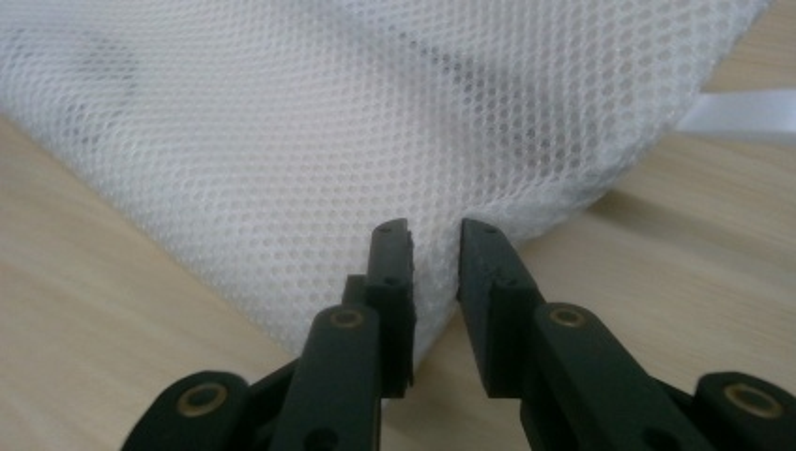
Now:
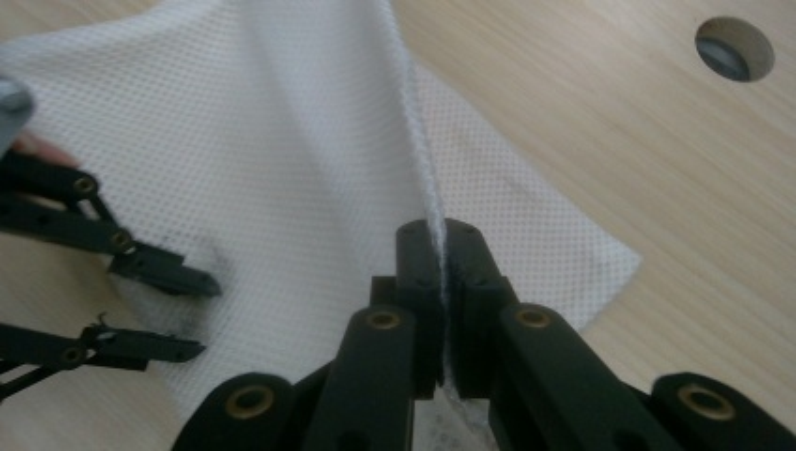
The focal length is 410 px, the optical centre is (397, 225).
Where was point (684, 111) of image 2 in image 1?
out of view
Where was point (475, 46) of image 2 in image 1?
out of view
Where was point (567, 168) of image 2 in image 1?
out of view
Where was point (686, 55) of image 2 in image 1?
out of view
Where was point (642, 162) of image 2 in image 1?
out of view
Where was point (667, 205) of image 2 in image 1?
out of view
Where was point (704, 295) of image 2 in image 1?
out of view
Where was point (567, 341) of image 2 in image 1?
on the gripper
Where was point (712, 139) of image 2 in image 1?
out of view
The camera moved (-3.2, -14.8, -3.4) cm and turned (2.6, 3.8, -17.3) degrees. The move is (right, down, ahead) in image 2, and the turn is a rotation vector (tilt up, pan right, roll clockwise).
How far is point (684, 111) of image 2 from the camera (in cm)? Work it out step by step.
Match in image 1: out of view, so can't triangulate
Depth by eye: about 23.0 cm
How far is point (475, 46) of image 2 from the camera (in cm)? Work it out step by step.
Match in image 1: out of view, so can't triangulate
Depth by eye: about 23.7 cm
